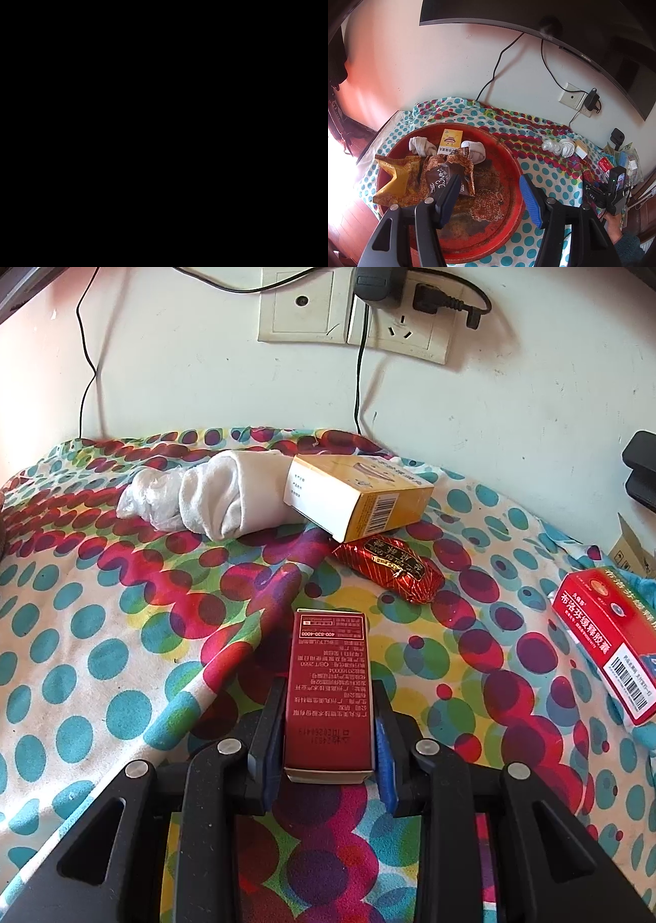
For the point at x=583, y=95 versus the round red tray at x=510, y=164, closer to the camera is the round red tray at x=510, y=164.
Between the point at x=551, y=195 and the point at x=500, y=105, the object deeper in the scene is the point at x=500, y=105.
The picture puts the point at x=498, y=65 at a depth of 37 cm.
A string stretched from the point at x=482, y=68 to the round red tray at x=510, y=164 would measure 33 cm.
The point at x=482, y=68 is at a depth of 38 cm.
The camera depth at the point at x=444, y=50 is 34 cm.
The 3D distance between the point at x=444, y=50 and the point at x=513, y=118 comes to 37 cm.
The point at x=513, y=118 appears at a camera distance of 46 cm.
